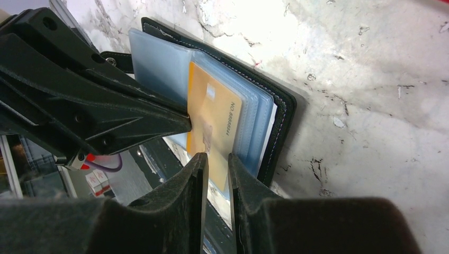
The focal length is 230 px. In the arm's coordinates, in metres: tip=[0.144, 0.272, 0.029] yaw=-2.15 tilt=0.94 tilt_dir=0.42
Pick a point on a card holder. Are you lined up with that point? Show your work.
Card holder: pixel (156, 29)
Going straight down, the gripper lands at: (238, 148)
Offset right in the picture ~ -0.086 m
Offset up in the picture ~ 0.076 m
Picture right, in the arm's axes = (cos(yaw), sin(yaw)) = (cos(-2.15), sin(-2.15)) = (-0.547, -0.837)
Picture up, in the arm's axes = (-sin(yaw), cos(yaw)) = (0.837, -0.547)
Move = offset right * picture right + offset up * picture up = -0.086 * (-0.547, -0.837) + 0.076 * (0.837, -0.547) = (0.111, 0.030) m
New position = tip + move = (0.144, 0.272) + (0.111, 0.030) = (0.255, 0.302) m
Distance to move = sqrt(0.111**2 + 0.030**2) = 0.115 m
Lined up (within 0.02 m)? 0.115 >= 0.02, so no
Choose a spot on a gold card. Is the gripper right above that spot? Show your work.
Gold card: pixel (214, 103)
Going straight down, the gripper lands at: (238, 148)
Offset right in the picture ~ -0.011 m
Offset up in the picture ~ 0.033 m
Picture right, in the arm's axes = (cos(yaw), sin(yaw)) = (cos(-2.15), sin(-2.15)) = (-0.547, -0.837)
Picture up, in the arm's axes = (-sin(yaw), cos(yaw)) = (0.837, -0.547)
Move = offset right * picture right + offset up * picture up = -0.011 * (-0.547, -0.837) + 0.033 * (0.837, -0.547) = (0.034, -0.009) m
New position = tip + move = (0.144, 0.272) + (0.034, -0.009) = (0.178, 0.263) m
Distance to move = sqrt(0.034**2 + (-0.009)**2) = 0.035 m
Lined up (within 0.02 m)? 0.035 >= 0.02, so no
